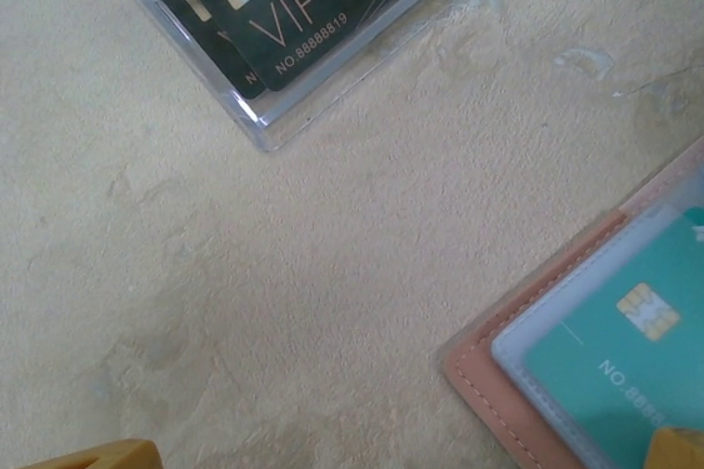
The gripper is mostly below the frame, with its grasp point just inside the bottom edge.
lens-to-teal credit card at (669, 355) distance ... 0.100 m.
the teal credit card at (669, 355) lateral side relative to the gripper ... Right.
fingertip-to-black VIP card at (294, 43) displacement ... Left by 0.029 m, up by 0.071 m, forward by 0.080 m.
